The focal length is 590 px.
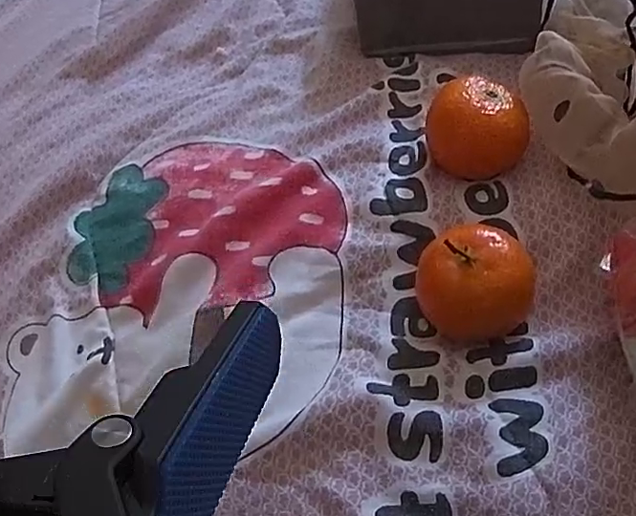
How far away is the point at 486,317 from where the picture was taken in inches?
6.86

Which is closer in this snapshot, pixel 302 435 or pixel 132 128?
pixel 302 435

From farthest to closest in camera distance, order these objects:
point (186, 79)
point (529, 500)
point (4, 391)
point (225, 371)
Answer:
1. point (186, 79)
2. point (4, 391)
3. point (529, 500)
4. point (225, 371)

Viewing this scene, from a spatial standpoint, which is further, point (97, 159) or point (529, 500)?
point (97, 159)

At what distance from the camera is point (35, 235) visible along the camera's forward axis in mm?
239

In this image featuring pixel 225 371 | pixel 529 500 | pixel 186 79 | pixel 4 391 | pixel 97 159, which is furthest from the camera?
pixel 186 79

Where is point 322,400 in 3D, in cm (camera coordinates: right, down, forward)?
(0.0, 4.4, 18.1)

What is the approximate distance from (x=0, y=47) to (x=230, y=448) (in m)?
0.346

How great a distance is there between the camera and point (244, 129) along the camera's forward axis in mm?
256

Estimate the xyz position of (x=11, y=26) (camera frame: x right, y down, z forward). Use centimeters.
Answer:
(-22.0, -14.1, 34.6)

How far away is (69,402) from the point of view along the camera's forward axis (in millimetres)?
201

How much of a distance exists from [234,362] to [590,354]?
0.119m

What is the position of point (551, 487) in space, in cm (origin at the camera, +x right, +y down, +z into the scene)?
(6.1, 6.8, 15.0)

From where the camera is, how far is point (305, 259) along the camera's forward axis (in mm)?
212

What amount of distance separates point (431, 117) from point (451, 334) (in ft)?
0.276

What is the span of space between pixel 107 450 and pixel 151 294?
13.8 cm

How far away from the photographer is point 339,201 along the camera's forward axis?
0.731ft

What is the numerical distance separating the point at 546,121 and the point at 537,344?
8.2 cm

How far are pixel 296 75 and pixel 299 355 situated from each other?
144 mm

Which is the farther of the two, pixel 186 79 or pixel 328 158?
pixel 186 79

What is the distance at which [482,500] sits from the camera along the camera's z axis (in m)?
0.155

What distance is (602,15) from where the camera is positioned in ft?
0.654

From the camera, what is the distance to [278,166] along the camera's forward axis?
9.30 inches
